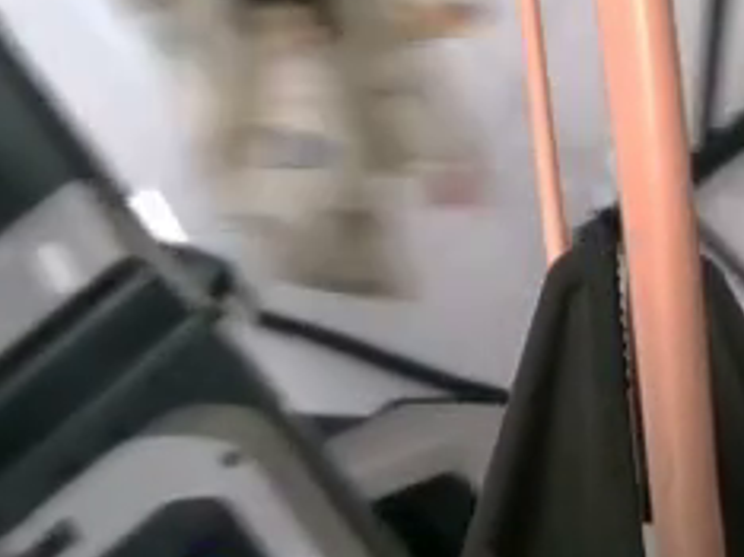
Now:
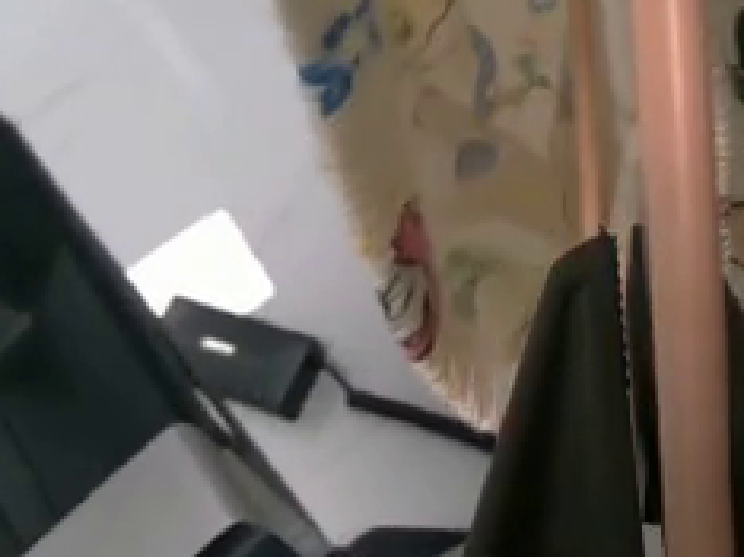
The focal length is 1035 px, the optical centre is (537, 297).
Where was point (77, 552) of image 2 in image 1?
out of view
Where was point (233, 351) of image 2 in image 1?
hidden
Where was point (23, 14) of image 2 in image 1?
out of view
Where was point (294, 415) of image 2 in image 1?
hidden
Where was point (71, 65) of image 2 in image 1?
out of view
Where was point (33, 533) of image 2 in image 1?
out of view
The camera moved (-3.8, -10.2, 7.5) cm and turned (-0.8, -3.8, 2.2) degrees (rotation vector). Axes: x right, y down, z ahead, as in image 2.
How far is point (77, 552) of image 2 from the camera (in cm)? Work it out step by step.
Match in image 1: out of view, so can't triangulate
Estimated depth ≈ 39.8 cm
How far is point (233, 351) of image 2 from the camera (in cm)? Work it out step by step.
Match in image 1: hidden, so can't triangulate
Estimated depth ≈ 125.1 cm
